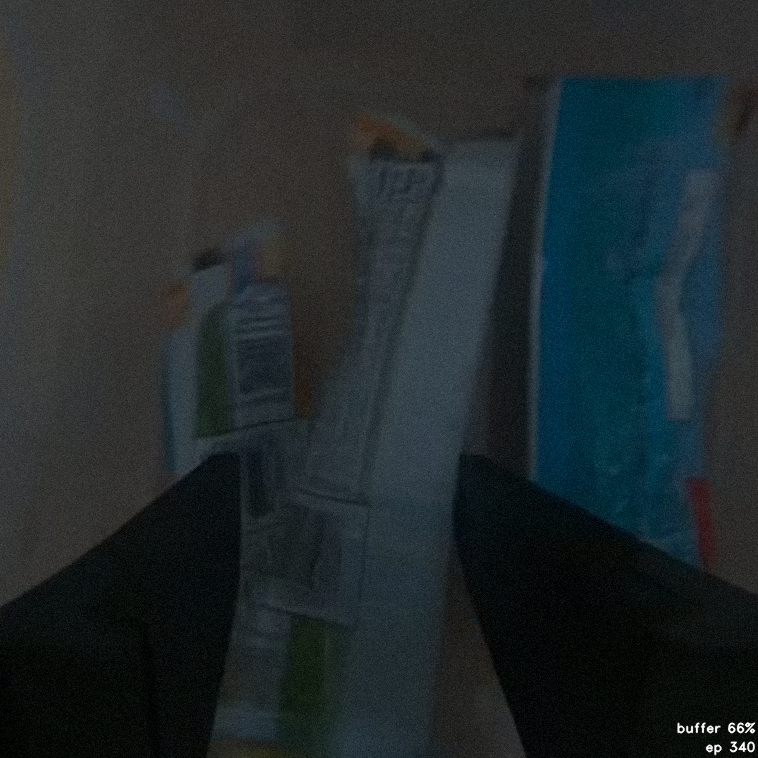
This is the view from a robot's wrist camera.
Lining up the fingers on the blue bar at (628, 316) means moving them 4.9cm to the right and 2.3cm up.
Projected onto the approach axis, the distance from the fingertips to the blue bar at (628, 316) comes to 2.2cm.
